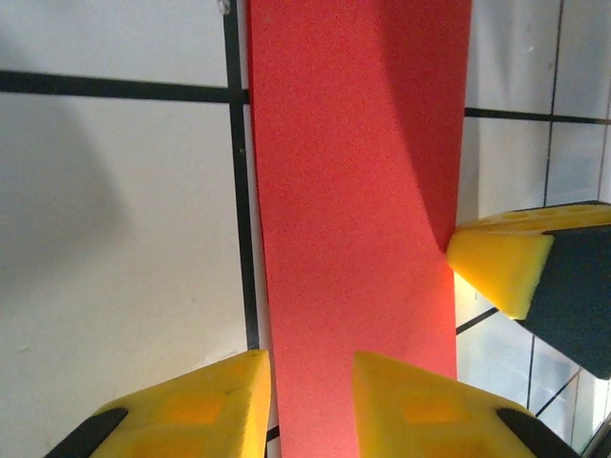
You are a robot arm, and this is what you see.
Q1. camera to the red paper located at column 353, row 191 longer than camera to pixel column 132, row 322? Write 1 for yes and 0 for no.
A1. 1

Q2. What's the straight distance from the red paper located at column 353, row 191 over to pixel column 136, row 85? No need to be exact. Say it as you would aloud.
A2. seven centimetres

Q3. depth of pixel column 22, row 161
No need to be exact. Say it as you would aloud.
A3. seven centimetres

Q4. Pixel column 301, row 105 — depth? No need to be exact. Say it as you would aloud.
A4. eleven centimetres

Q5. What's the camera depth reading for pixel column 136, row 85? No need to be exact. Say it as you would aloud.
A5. eight centimetres

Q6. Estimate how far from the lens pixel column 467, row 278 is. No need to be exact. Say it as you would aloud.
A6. fifteen centimetres

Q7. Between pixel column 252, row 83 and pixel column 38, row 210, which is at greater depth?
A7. pixel column 252, row 83

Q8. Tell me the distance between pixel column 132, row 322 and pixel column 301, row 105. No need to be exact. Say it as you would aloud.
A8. seven centimetres

